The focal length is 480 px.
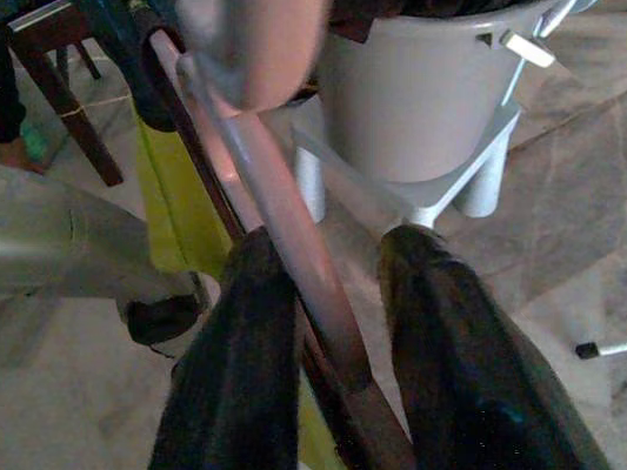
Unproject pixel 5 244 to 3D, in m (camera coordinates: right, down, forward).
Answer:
(-0.228, 0.007, 0.344)

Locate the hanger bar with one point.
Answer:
(284, 220)

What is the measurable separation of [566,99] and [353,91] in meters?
0.795

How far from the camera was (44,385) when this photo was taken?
0.918 meters

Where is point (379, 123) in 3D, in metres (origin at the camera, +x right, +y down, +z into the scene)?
(0.088, -0.149, 0.626)

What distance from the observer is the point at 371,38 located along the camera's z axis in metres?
0.484

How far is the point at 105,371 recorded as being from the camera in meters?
0.921

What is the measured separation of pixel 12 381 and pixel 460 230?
0.946 m

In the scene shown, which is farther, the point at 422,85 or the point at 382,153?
the point at 382,153

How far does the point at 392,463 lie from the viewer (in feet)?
0.281

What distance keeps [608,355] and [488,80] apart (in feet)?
1.908

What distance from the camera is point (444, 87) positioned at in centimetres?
54.3

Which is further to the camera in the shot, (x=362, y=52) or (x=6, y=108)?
(x=6, y=108)

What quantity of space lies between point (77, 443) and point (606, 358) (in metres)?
0.960

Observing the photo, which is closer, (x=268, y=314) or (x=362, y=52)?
(x=268, y=314)

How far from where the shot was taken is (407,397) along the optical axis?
75 mm

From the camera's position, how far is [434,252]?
8.0cm

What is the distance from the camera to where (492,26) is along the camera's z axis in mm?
451
